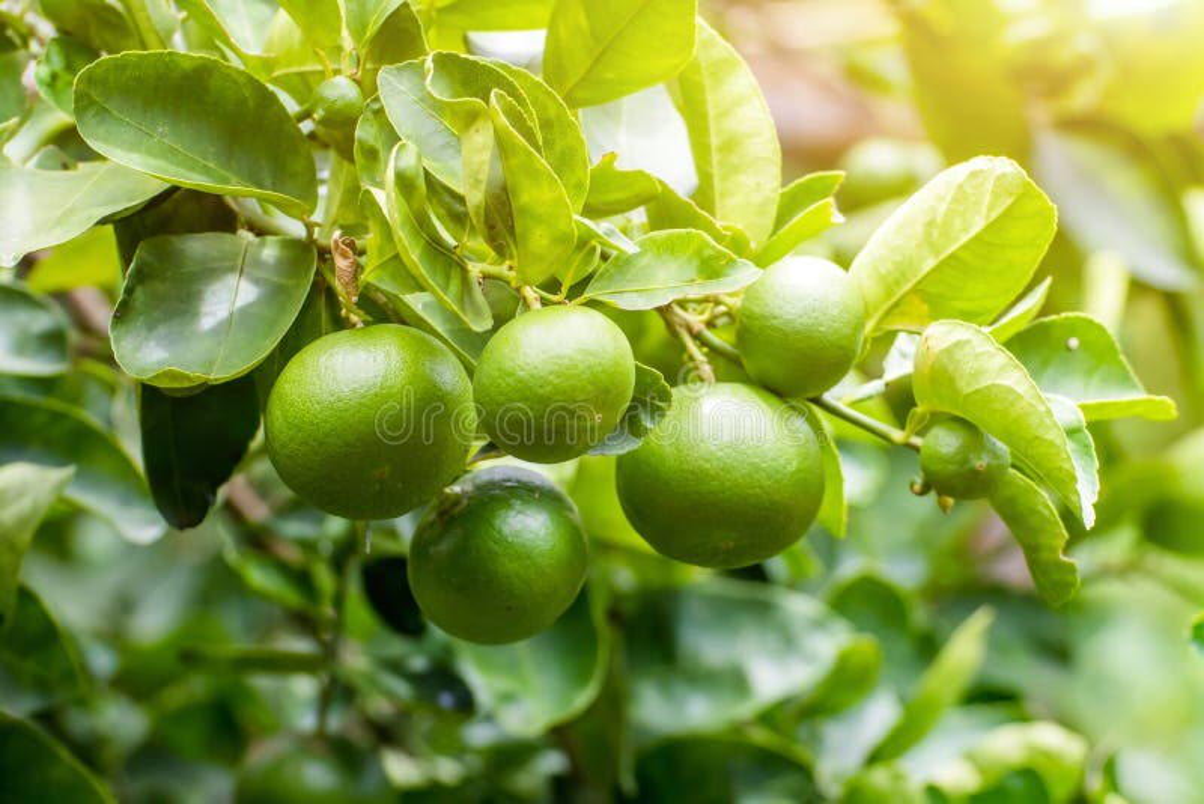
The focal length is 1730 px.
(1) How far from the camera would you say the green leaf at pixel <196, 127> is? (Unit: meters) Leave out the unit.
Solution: 0.390
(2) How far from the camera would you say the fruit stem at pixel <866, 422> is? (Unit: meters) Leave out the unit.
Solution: 0.415
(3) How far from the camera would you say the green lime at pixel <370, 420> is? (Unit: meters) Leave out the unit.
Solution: 0.367
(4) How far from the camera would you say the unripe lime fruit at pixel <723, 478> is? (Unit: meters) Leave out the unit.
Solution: 0.389
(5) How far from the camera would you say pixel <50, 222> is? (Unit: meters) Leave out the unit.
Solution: 0.387
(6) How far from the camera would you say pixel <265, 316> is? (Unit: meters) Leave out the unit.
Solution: 0.393
